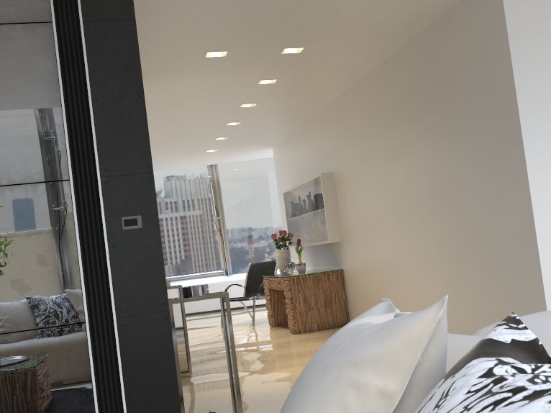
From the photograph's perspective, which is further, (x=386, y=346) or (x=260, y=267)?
(x=260, y=267)

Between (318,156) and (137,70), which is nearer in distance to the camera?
(137,70)

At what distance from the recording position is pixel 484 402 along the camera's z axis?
68cm

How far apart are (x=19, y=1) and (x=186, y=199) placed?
10.0 m

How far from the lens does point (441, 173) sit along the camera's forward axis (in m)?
5.79

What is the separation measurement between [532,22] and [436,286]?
2496 millimetres

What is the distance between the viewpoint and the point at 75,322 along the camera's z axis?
338 cm

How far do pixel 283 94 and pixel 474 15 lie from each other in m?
2.86

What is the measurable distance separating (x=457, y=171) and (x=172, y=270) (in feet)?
30.2

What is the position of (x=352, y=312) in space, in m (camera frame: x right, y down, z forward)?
(1.00, 1.37, 8.24)

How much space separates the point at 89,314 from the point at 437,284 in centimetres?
366

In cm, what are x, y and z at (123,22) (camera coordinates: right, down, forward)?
(-86, -103, 361)

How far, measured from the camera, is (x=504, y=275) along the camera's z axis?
16.5 feet

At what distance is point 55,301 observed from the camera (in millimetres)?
3361

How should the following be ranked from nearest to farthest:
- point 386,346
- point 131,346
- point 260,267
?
point 386,346, point 131,346, point 260,267

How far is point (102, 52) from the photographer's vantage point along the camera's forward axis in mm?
3562

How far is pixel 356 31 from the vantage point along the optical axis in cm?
566

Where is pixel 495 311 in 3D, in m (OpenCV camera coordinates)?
(1.78, 0.85, 5.17)

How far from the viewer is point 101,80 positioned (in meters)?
3.54

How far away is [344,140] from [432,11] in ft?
8.83

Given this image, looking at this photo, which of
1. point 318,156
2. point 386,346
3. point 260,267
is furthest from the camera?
point 260,267

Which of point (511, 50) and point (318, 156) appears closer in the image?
point (511, 50)

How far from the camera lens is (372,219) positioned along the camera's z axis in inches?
290
